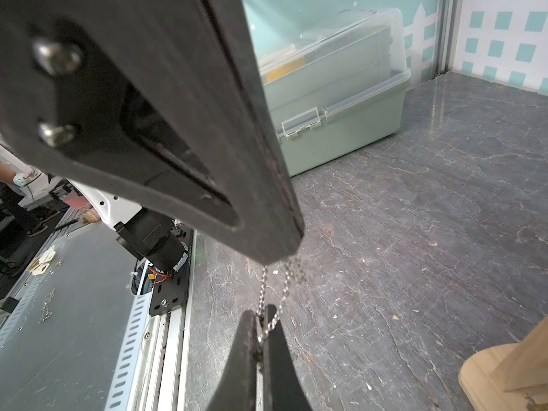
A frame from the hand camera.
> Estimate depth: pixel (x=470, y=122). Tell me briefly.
I'd say 46.9 cm.
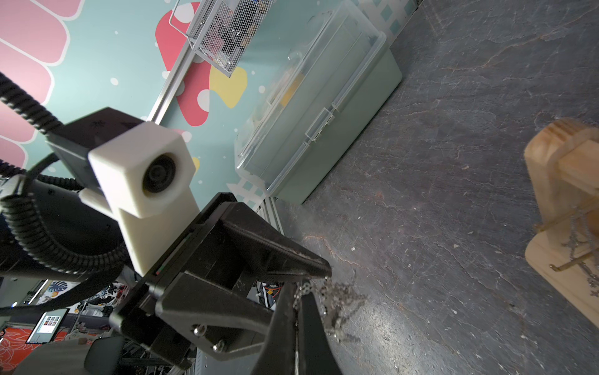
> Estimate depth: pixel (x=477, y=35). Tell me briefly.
I'd say 39.7 cm.
